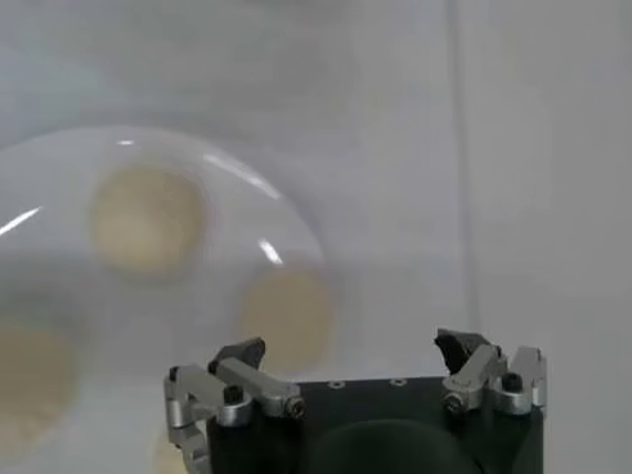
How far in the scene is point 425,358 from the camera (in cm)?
45.7

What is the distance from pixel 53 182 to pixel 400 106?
1.192ft

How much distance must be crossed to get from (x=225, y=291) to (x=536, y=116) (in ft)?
1.73

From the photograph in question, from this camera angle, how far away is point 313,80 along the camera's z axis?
0.45 metres

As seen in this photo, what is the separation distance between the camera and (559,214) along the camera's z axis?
606 millimetres

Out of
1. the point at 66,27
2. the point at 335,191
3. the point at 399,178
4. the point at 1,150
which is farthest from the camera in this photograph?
the point at 399,178

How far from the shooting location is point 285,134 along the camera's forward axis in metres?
0.42

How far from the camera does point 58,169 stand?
1.014 ft

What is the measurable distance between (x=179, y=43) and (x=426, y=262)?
33.3 centimetres

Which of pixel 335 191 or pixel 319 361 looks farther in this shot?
pixel 335 191

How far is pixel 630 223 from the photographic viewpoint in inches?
27.32

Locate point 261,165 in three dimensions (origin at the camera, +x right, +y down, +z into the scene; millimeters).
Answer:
(-51, -67, 404)

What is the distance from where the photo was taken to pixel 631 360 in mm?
638

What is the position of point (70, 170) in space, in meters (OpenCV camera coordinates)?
(-0.178, -0.048, 0.312)

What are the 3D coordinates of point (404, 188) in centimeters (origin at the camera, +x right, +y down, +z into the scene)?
(10.2, -5.5, 48.1)

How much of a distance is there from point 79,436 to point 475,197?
473 millimetres

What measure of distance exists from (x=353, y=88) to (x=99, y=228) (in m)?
0.30

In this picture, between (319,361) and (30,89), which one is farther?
(319,361)

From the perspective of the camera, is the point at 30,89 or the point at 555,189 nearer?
the point at 30,89

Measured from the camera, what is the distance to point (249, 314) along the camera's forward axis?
37.0 centimetres

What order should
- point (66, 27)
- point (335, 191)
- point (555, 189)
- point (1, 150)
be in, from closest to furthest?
point (1, 150), point (66, 27), point (335, 191), point (555, 189)

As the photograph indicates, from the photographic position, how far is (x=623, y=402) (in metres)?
0.61

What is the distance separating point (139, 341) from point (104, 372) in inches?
1.23
